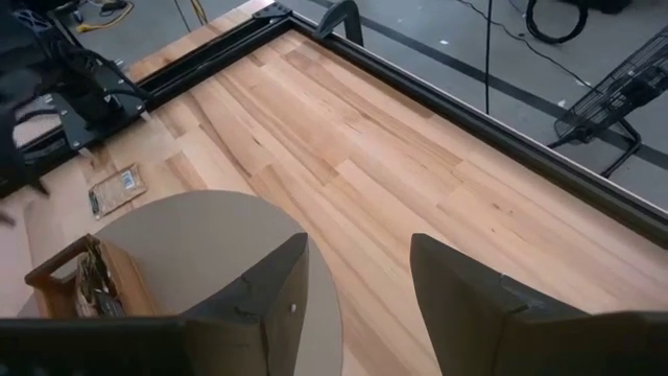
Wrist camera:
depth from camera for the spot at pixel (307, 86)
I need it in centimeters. 53.7
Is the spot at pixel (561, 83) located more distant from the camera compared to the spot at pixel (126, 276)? yes
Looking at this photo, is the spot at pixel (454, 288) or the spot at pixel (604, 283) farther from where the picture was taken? spot at pixel (604, 283)
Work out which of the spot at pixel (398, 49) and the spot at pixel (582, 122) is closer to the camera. spot at pixel (582, 122)
